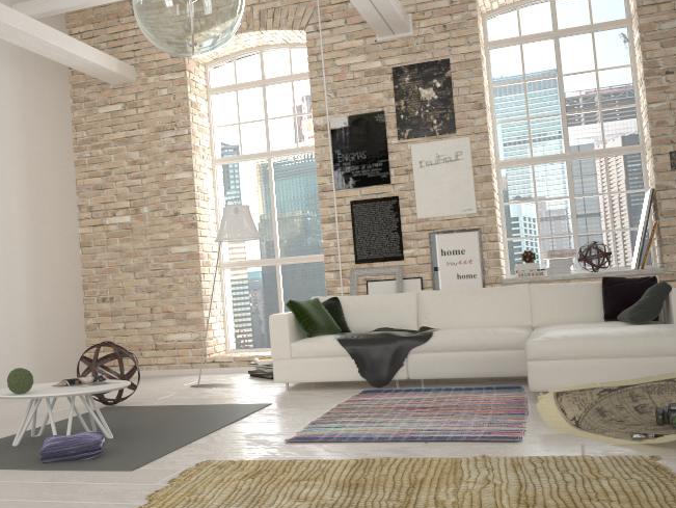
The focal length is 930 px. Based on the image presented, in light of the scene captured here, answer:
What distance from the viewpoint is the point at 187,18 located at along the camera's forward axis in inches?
151

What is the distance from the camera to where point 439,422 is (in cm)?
588

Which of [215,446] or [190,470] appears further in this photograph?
[215,446]

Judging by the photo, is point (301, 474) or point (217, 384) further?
point (217, 384)

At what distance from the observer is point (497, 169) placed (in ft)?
34.5

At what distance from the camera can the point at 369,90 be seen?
1016 centimetres

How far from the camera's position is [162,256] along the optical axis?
10.7 metres

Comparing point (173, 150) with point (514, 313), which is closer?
point (514, 313)

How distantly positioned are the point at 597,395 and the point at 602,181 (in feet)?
16.7

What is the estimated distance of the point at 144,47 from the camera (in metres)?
10.8

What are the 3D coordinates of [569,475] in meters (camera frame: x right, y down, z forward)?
(0.95, 0.93, 4.18)

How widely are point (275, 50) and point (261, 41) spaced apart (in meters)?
0.29

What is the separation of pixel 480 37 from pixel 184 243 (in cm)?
387

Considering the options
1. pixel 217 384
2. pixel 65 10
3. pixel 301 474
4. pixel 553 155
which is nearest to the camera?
pixel 301 474

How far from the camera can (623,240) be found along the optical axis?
10.3 m

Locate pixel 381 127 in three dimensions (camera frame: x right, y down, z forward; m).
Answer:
(0.44, -1.34, 10.10)

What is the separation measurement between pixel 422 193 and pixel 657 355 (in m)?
3.90

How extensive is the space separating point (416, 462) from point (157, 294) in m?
6.58

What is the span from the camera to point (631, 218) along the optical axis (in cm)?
1026

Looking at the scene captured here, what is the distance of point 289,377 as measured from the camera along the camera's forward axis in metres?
8.11

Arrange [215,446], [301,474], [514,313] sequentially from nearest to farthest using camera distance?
[301,474], [215,446], [514,313]

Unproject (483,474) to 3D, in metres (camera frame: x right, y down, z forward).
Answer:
(0.60, 0.94, 4.19)

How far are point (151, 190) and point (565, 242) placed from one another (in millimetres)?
4550
